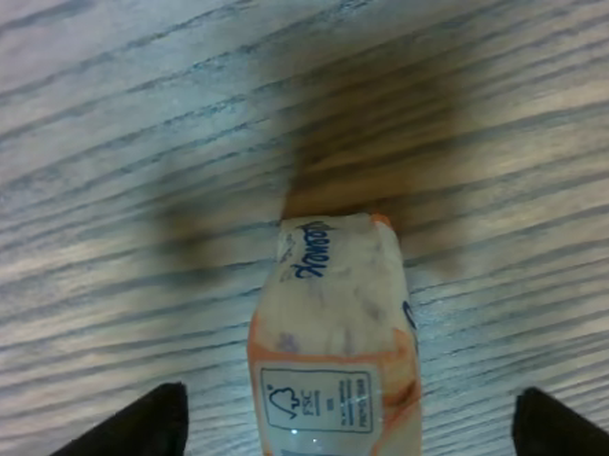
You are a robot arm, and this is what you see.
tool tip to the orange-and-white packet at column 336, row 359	2.9 centimetres
